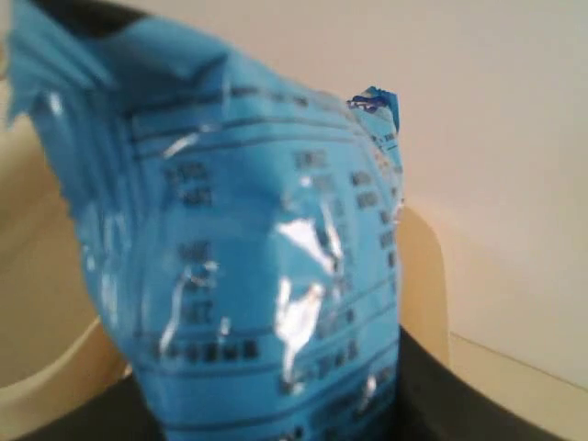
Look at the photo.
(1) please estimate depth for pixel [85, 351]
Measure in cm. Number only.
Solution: 25.4
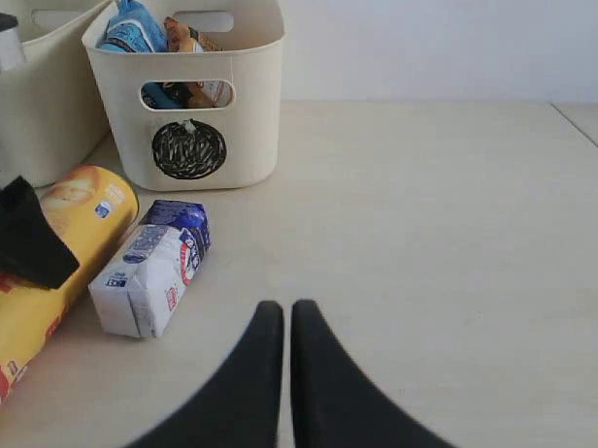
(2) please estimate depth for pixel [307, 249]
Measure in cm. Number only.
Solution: 41.2
